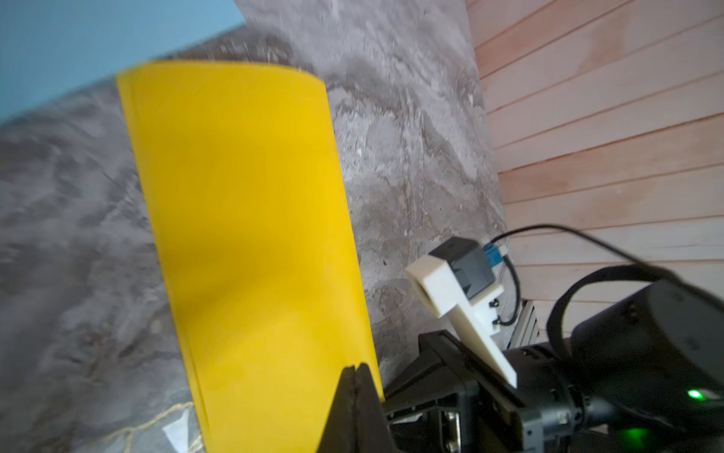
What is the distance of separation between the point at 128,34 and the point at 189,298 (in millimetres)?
113

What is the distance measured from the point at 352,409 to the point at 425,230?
220 mm

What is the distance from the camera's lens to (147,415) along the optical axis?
104mm

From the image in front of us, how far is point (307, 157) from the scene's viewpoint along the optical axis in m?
0.157

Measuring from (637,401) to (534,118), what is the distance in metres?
0.479

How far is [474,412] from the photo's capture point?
0.529 feet

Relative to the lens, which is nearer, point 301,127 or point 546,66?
point 301,127

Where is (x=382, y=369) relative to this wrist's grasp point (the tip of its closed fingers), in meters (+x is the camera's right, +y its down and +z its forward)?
(0.021, 0.055, 0.111)

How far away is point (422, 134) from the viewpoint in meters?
0.290

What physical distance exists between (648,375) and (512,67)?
0.513 metres

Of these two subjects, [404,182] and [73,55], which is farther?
[404,182]

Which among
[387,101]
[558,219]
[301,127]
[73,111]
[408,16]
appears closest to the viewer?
[73,111]

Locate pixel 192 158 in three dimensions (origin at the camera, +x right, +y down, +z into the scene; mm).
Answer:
(-78, -32, 120)

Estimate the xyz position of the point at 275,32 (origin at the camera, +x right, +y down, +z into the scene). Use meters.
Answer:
(-0.053, -0.121, 0.165)

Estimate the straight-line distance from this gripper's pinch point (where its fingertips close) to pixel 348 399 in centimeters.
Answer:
1.9

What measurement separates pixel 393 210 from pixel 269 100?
136mm

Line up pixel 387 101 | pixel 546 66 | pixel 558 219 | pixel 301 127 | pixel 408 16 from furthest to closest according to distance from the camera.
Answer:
pixel 558 219 > pixel 546 66 > pixel 408 16 > pixel 387 101 > pixel 301 127

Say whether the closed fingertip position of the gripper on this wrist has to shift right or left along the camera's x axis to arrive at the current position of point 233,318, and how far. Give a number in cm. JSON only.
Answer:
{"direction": "left", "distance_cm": 6.1}

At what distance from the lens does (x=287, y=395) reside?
0.140 metres

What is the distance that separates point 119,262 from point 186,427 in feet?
0.242

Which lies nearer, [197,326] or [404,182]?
[197,326]

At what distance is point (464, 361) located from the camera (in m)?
0.176

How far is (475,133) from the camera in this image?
0.416 metres

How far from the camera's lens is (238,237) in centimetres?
13.0

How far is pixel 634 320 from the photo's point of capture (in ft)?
0.464

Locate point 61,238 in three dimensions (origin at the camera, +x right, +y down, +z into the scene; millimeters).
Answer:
(-109, 3, 93)

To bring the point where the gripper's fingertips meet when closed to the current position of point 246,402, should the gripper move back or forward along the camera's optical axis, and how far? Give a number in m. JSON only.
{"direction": "forward", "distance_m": 0.032}
